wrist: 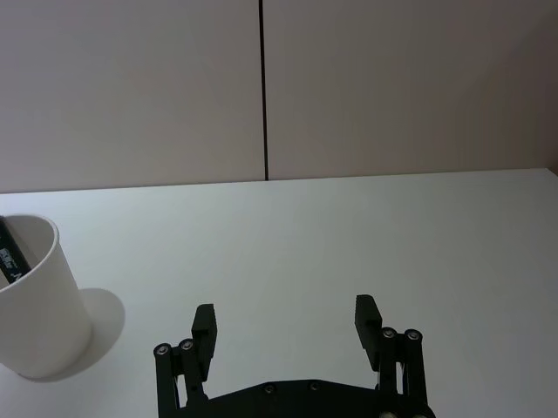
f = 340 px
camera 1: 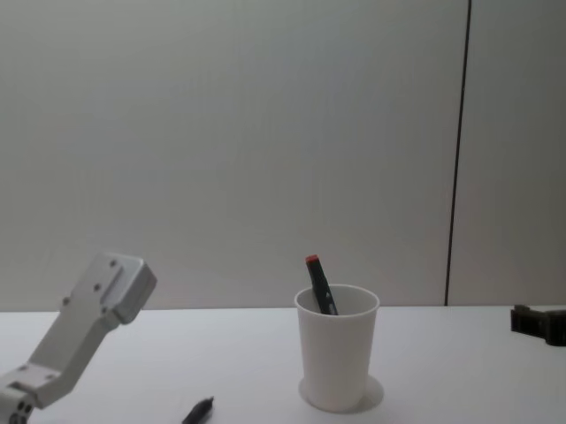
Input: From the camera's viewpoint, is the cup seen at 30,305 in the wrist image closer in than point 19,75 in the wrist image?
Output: yes
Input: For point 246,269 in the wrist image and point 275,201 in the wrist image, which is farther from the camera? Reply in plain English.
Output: Point 275,201 in the wrist image is more distant.
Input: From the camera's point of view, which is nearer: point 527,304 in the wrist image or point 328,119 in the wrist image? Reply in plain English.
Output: Closer: point 527,304 in the wrist image
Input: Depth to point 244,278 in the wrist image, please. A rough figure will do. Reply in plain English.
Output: Roughly 35 cm.
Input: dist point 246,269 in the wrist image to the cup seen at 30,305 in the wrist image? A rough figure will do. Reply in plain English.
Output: Just about 19 cm.
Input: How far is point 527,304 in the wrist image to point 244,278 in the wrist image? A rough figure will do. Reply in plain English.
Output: Around 28 cm.
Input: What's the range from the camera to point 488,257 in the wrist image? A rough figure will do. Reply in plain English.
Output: It's 38 cm away.
